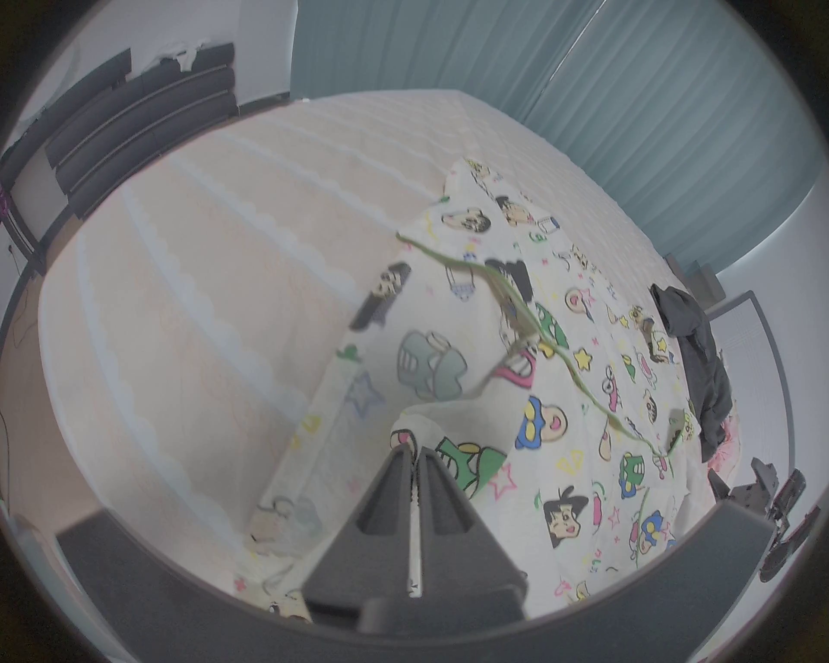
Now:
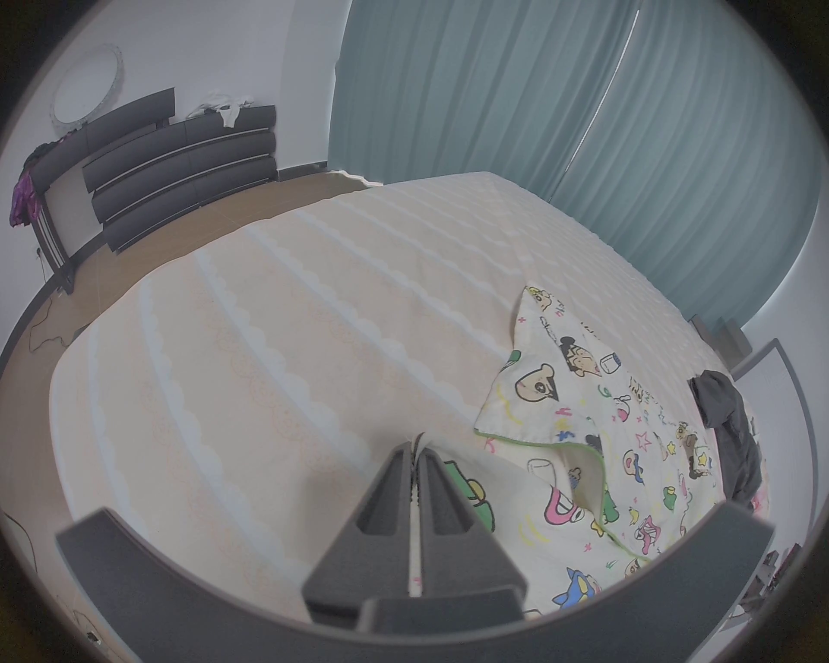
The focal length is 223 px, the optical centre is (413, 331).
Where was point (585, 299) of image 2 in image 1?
[534, 186]
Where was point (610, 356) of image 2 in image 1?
[548, 219]
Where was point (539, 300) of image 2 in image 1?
[478, 171]
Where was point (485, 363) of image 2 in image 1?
[412, 198]
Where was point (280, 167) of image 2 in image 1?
[240, 102]
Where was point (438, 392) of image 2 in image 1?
[364, 209]
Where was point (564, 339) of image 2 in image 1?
[499, 198]
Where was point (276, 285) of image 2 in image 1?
[237, 159]
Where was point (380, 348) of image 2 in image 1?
[318, 184]
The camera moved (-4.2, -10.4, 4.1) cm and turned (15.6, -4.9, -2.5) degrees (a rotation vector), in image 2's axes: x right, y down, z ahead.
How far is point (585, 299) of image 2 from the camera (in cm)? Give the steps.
Same point in image 1: (534, 186)
Lens distortion: too large to triangulate
Depth ≈ 33.9 cm
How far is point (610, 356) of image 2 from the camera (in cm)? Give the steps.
Same point in image 1: (548, 219)
Lens distortion: too large to triangulate
Depth ≈ 22.8 cm
